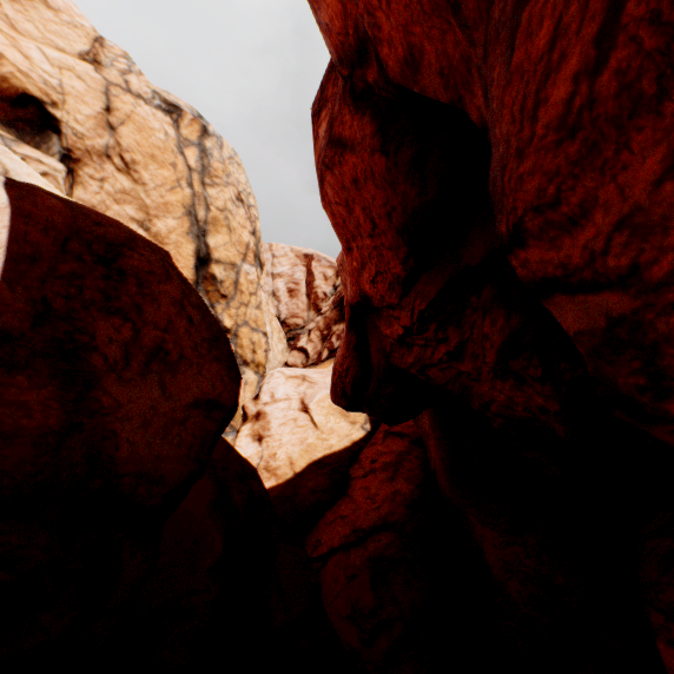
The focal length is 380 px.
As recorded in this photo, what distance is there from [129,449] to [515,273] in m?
4.13

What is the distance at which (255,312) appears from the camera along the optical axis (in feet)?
75.6

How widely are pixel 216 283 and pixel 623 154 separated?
2041 cm

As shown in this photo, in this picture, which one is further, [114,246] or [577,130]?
[114,246]

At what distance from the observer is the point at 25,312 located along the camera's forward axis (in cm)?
351

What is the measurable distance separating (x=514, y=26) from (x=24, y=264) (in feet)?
13.8

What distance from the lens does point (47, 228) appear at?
3.69 meters

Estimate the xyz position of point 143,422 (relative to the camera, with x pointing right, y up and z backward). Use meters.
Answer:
(-2.07, -0.92, -4.09)

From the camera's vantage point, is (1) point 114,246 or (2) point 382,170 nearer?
(1) point 114,246

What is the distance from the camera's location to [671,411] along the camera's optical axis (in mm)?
1887

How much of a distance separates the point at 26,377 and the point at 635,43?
472cm

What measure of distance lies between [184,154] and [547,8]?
21.4 meters

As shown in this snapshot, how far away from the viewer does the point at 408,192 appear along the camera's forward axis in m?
5.03

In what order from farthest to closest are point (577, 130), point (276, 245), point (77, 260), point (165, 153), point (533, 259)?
point (276, 245) → point (165, 153) → point (77, 260) → point (533, 259) → point (577, 130)

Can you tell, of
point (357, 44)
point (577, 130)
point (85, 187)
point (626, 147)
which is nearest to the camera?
point (626, 147)

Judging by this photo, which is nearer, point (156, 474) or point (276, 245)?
point (156, 474)

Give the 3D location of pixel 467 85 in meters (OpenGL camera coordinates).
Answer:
(1.10, 2.11, -3.22)

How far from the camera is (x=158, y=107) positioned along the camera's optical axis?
751 inches

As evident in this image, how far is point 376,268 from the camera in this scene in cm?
725

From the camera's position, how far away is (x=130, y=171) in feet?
55.5

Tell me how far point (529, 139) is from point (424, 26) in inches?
63.5

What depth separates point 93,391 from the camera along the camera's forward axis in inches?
151

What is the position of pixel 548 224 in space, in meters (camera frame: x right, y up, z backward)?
(1.33, 0.70, -2.36)
